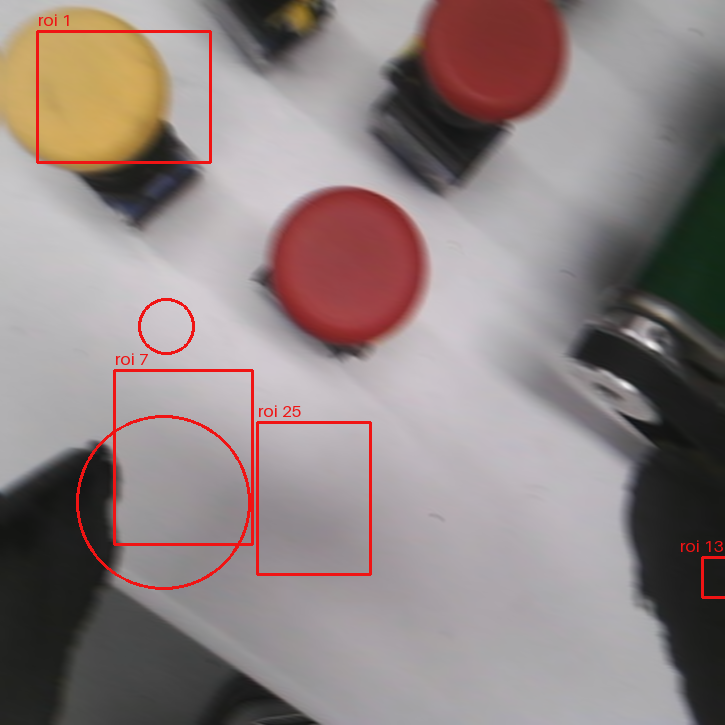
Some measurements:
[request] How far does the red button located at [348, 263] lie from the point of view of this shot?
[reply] I'd say 17.7 cm.
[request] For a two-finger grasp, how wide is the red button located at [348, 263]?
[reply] It's about 3.8 cm across.
